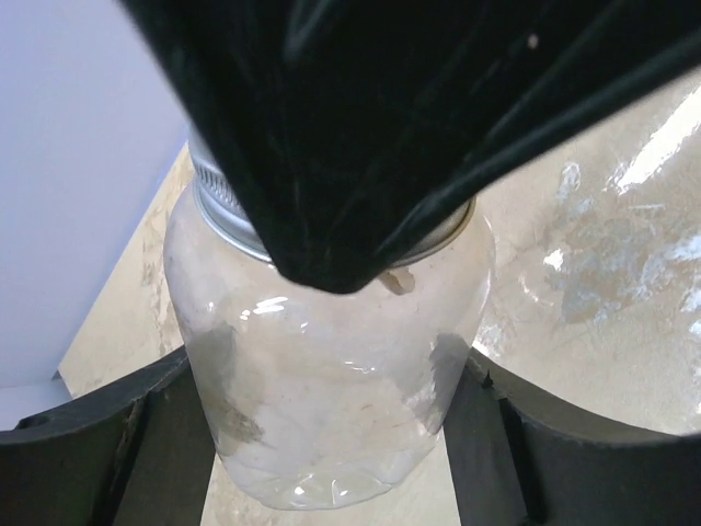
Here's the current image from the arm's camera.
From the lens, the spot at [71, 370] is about 57 cm away.
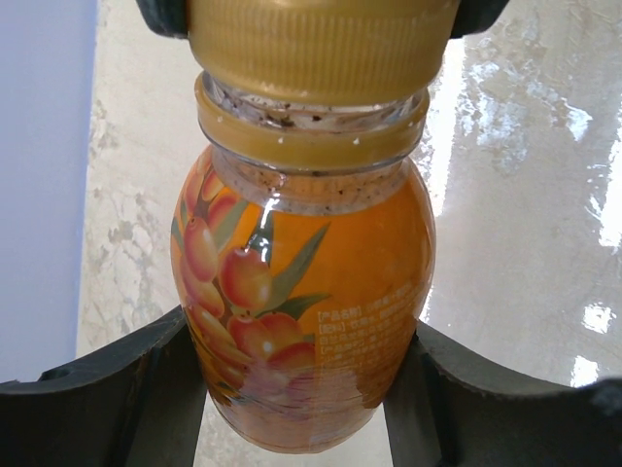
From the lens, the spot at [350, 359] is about 8 cm away.
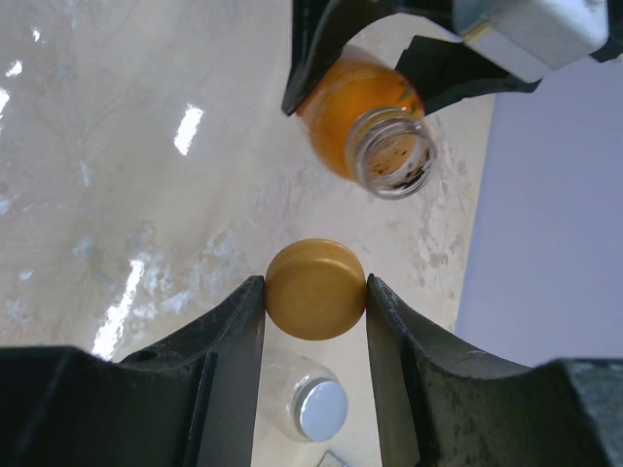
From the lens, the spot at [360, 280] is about 14 cm away.
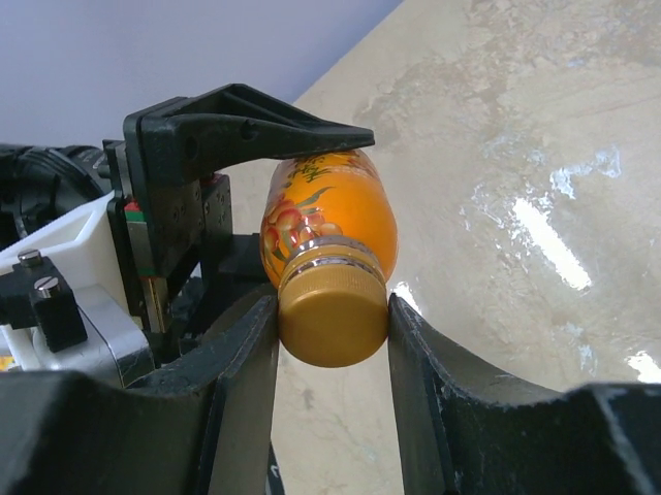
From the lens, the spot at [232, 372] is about 8 cm away.
